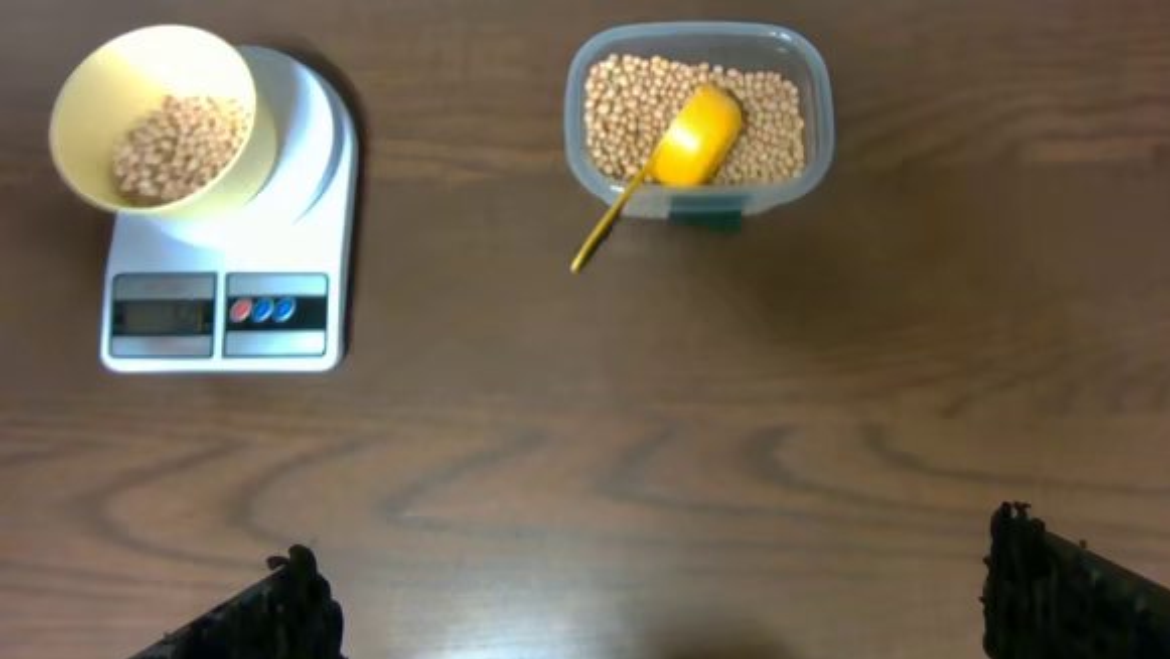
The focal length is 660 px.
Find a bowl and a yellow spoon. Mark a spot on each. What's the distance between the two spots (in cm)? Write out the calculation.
Bowl: at (164, 61), depth ≈ 40.0 cm
Yellow spoon: at (699, 138), depth ≈ 36.7 cm
Gap in the image plane ≈ 33.4 cm
Depth gap = 40.0 - 36.7 = 3.3 cm
Distance = √(gap in the image plane² + depth gap²) = √(33.4² + 3.3²) = 33.6 cm
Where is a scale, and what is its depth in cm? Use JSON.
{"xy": [226, 285], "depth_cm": 41.9}
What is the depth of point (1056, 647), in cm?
8.1
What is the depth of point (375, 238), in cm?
44.9
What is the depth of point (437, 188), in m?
0.46
